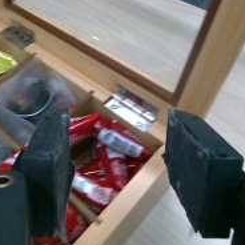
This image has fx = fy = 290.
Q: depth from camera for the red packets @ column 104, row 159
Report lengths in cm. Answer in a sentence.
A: Along the camera's viewing axis, the red packets @ column 104, row 159 is 21.5 centimeters out.
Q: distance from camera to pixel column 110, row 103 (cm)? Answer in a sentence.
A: Pixel column 110, row 103 lies at roughly 22.0 centimeters from the camera.
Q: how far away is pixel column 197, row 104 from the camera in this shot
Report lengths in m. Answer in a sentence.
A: The z-distance from the camera to pixel column 197, row 104 is 0.187 meters.
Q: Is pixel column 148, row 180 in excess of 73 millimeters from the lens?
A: yes
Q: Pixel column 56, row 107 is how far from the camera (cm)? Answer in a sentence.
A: Pixel column 56, row 107 appears at a camera distance of 23.0 centimeters.
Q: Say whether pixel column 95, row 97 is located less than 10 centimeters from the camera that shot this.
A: no
